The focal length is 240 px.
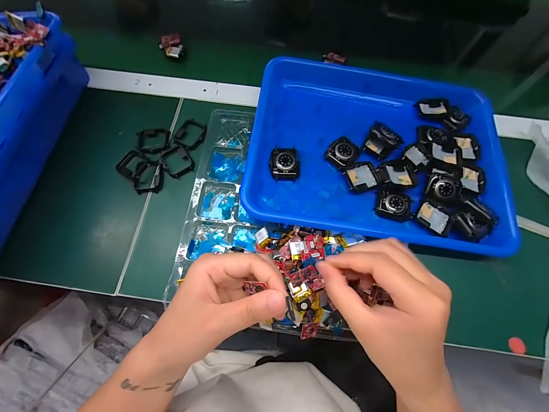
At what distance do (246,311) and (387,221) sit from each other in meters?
0.213

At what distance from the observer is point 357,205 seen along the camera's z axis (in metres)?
0.295

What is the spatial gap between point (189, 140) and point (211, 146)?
4.0 centimetres

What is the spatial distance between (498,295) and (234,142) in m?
0.387

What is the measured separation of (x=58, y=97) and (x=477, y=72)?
1790 mm

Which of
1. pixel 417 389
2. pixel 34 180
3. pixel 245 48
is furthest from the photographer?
pixel 245 48

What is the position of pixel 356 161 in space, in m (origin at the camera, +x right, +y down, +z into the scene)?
(0.105, -0.058, 0.308)

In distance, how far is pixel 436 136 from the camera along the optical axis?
1.070 ft

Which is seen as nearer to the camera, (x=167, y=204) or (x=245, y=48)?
(x=167, y=204)

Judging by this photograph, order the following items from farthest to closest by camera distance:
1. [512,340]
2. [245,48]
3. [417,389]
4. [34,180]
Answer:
[245,48] → [34,180] → [512,340] → [417,389]

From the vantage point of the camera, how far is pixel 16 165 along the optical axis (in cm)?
29.1

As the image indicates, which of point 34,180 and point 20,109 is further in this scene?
point 34,180

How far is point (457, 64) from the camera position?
132.1cm

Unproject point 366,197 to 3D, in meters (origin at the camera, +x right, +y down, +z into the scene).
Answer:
(0.115, -0.010, 0.299)

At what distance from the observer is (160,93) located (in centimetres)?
38.0

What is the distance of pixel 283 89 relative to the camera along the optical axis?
35.9 centimetres

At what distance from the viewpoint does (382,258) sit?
173mm

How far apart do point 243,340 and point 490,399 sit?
60.6 centimetres

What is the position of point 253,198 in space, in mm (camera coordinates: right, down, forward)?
(-24, -8, 270)

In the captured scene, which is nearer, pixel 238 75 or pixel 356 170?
pixel 356 170

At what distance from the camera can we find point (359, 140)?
320 mm

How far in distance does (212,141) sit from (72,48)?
23.7 centimetres

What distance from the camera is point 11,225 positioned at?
0.307 metres
